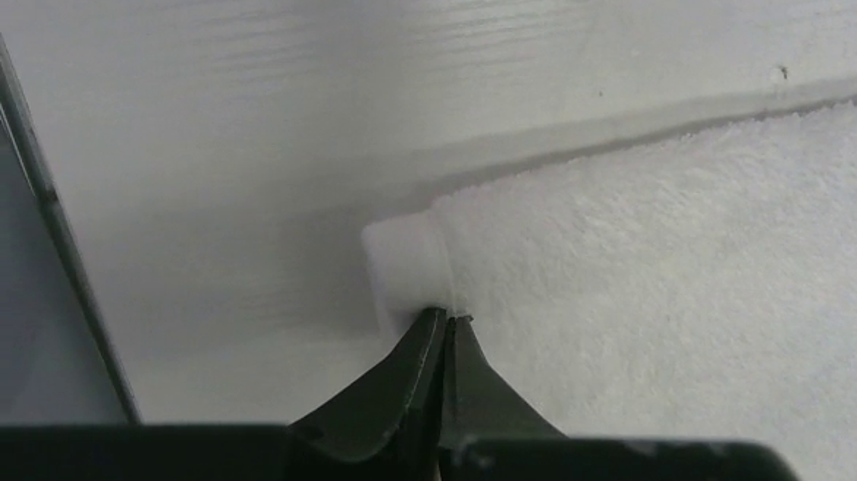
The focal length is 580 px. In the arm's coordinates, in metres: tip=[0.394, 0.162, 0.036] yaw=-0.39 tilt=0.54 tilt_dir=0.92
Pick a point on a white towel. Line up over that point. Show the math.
White towel: pixel (723, 282)
Going straight down, the gripper lands at: (440, 301)
Gap right in the image ≈ 0.088 m
Gap up in the image ≈ -0.001 m
Image right, in the arm's axes = (cos(yaw), sin(yaw)) = (cos(-0.39), sin(-0.39)) = (0.925, -0.380)
Image up, in the arm's axes = (-sin(yaw), cos(yaw)) = (0.380, 0.925)
Move = gap right * image right + gap up * image up = 0.088 * (0.925, -0.380) + (-0.001) * (0.380, 0.925) = (0.081, -0.034) m
Goal = tip + move = (0.394, 0.162) + (0.081, -0.034) = (0.475, 0.128) m
Length of the move = sqrt(0.081^2 + (-0.034)^2) = 0.088 m
Lined up before moving (within 0.02 m)? 0.088 >= 0.02, so no
